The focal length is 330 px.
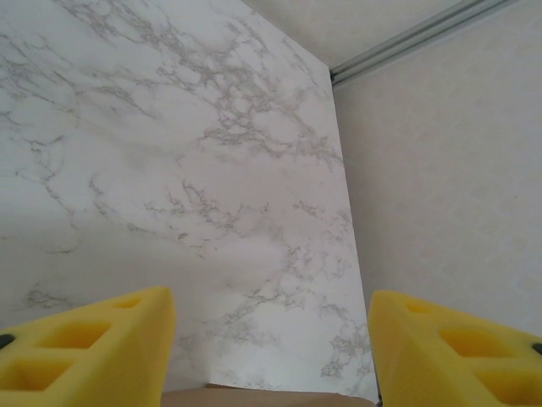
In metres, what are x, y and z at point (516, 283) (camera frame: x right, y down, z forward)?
(0.414, 0.137, 0.552)

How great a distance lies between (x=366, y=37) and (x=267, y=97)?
317 millimetres

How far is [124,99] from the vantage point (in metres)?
0.343

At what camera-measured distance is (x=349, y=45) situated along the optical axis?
72.1 cm

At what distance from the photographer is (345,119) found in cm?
79.9

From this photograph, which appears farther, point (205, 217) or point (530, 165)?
point (530, 165)

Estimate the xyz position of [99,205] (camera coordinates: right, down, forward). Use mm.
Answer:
(-156, 3, 302)

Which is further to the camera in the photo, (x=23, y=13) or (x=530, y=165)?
(x=530, y=165)

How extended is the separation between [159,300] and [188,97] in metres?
0.371

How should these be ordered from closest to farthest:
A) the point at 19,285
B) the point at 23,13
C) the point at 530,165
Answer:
the point at 19,285, the point at 23,13, the point at 530,165

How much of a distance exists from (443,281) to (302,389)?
34.8 cm

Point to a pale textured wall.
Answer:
(440, 170)

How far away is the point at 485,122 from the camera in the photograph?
1.982ft

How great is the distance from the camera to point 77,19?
0.321m

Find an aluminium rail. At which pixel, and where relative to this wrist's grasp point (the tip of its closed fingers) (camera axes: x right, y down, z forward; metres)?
(415, 38), offset (0.303, -0.370, 0.590)

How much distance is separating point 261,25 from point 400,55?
33.1 cm

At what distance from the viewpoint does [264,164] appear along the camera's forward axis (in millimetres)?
500

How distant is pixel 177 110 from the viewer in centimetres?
39.4

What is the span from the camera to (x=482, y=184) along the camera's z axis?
1.964ft
